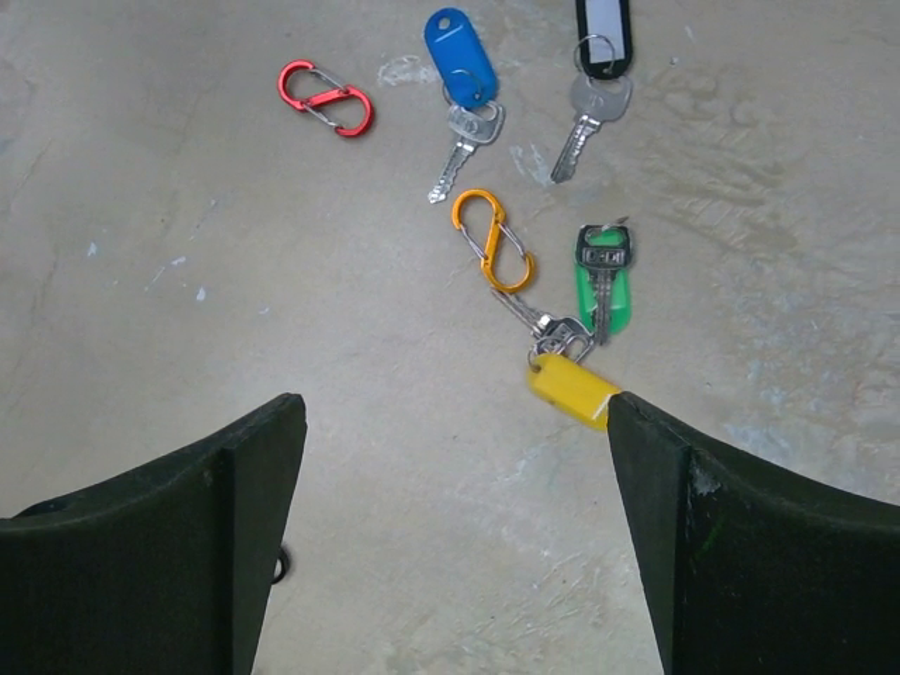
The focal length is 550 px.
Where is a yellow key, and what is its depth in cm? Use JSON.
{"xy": [567, 386], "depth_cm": 24.9}
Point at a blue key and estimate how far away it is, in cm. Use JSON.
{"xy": [452, 38], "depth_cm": 25.0}
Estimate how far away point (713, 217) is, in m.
0.24
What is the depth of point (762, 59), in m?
0.23
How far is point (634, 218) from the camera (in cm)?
24.3
